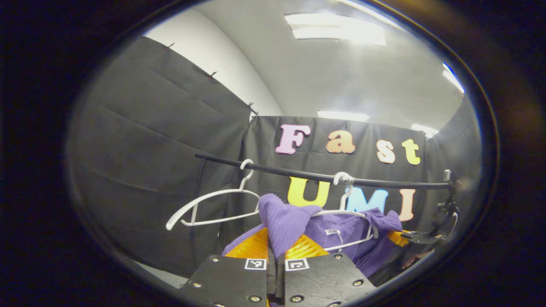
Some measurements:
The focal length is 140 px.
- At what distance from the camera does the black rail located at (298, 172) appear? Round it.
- 13 inches
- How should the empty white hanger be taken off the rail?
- Grip it near its hook and lift it up until the hook clears the rail, then move it away.
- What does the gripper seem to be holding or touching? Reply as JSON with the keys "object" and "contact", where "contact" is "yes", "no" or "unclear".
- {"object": "purple fabric", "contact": "unclear"}
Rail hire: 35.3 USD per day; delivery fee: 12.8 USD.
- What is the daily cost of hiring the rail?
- Hiring the rail costs 35.3 USD per day.
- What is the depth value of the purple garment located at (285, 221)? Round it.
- 4 inches
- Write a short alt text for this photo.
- A fisheye view from a gripper shows clothes hangers on a black rail in front of a dark curtain with colorful letters.
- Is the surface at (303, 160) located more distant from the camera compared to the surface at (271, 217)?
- yep
